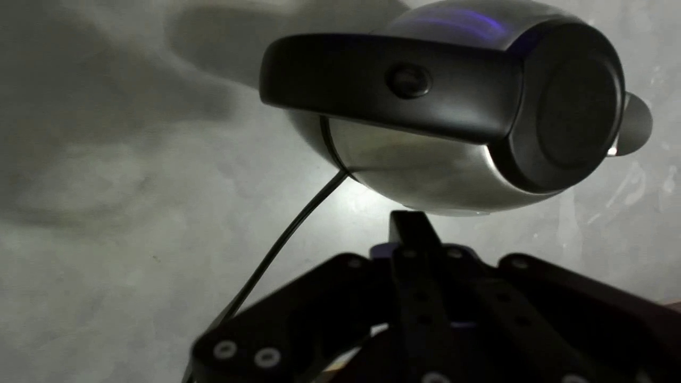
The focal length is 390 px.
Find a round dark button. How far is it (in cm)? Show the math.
Pixel: (410, 81)
Edges: (387, 81), (431, 81)
Span in pixels = 431 - 387 = 44 px
Physical span: about 1.9 cm
Depth = focal length * physical span / span in pixels = 390 * 1.9 / 44 = 16.8 cm
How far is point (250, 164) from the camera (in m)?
0.378
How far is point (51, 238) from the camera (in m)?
0.353
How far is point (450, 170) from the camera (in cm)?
21.0
